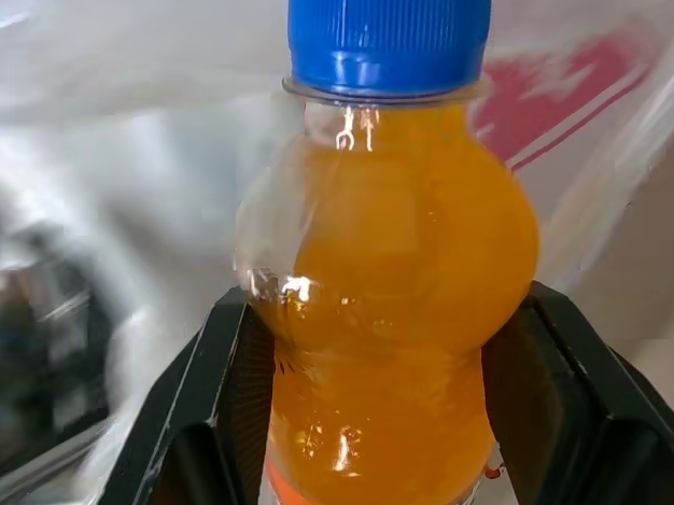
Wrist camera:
What's the depth of point 426,342 in this frame (centimeters)? Tell me briefly.
I'd say 6.9 cm.
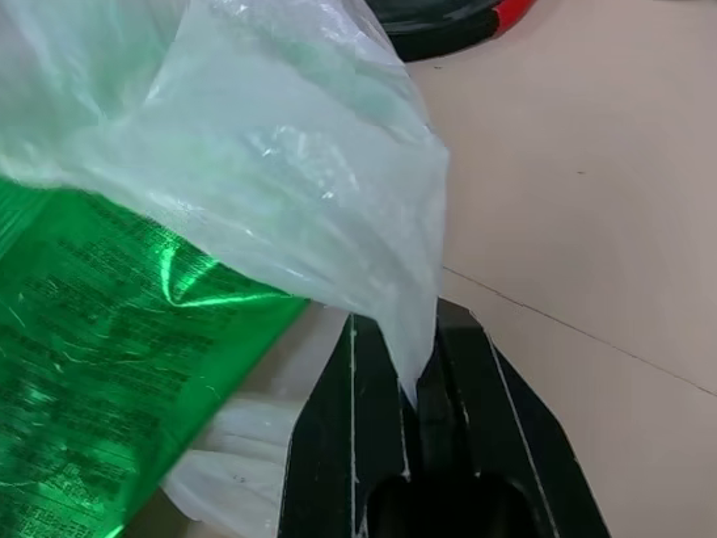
What's the depth of point 387,419 in this frame (centimeters)? Tell me briefly.
I'd say 6.1 cm.
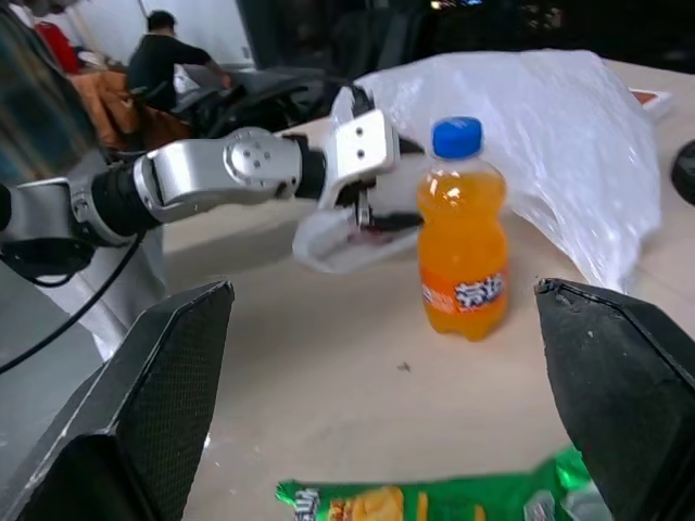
What's the depth of point 585,357 in this frame (centimeters)? Tell me briefly.
I'd say 7.9 cm.
